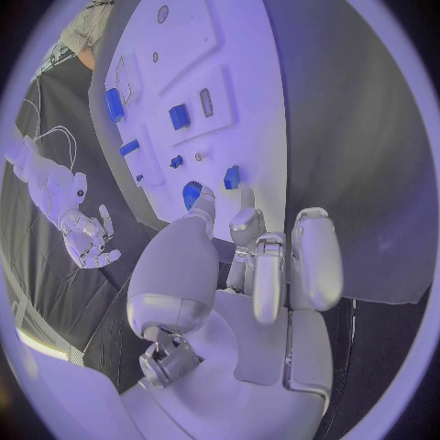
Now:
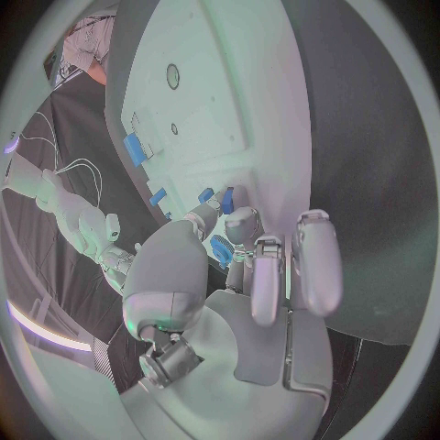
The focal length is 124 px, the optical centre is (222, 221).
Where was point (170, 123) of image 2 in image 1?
[153, 52]
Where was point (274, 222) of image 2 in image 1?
[250, 122]
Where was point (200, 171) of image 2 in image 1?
[174, 95]
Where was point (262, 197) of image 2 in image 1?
[235, 93]
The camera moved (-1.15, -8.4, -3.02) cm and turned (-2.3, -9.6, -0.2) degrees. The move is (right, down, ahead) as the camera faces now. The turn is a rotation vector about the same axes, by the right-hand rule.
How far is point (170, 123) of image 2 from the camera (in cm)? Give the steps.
Match in image 1: (153, 52)
Lens distortion: too large to triangulate
Estimated depth ≈ 12.6 cm
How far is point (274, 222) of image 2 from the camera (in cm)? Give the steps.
Match in image 1: (250, 122)
Lens distortion: too large to triangulate
Estimated depth ≈ 12.7 cm
